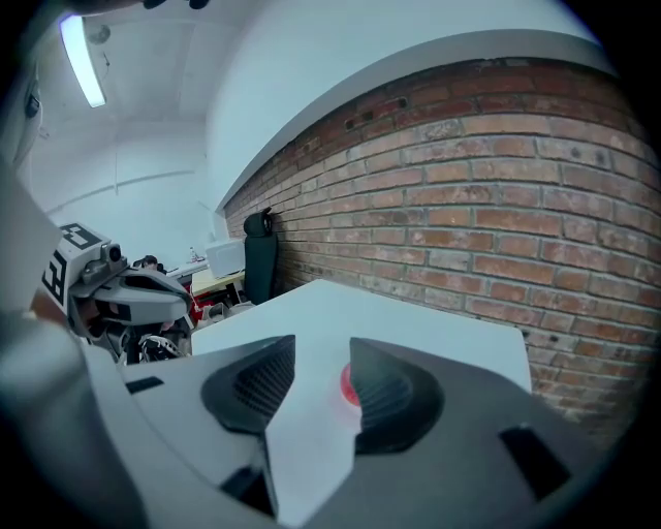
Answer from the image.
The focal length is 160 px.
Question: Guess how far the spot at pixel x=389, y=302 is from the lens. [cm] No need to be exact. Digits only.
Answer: 51

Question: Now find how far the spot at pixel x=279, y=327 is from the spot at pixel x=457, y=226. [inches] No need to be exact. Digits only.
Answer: 23

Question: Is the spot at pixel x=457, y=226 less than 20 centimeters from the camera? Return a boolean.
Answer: false

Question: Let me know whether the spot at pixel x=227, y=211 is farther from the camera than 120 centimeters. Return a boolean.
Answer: true

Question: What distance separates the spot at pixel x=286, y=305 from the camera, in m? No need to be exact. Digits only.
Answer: 0.57

